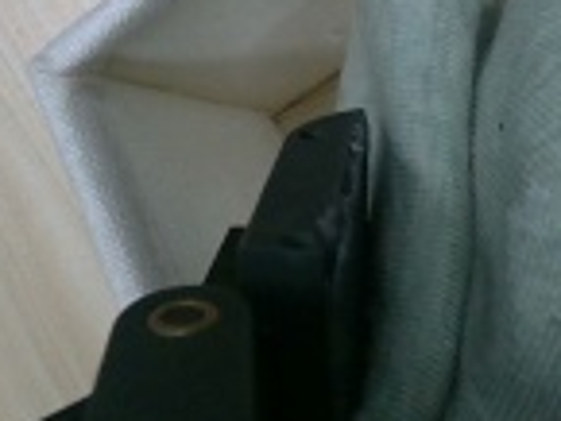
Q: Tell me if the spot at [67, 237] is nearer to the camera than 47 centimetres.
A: Yes.
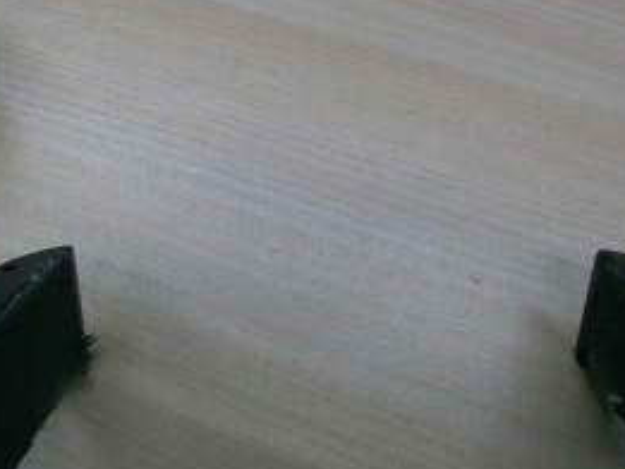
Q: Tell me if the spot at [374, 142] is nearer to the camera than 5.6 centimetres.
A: No.
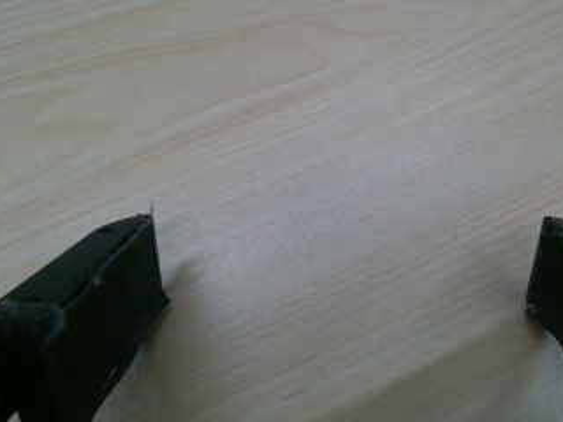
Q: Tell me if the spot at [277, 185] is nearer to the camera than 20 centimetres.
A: Yes.
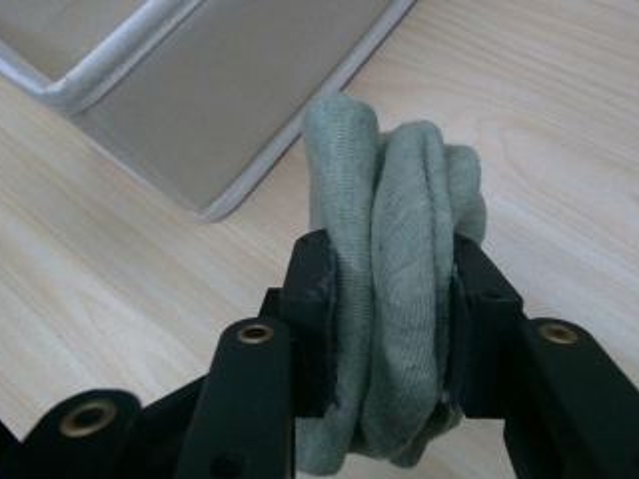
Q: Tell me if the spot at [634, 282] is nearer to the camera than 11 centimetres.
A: No.
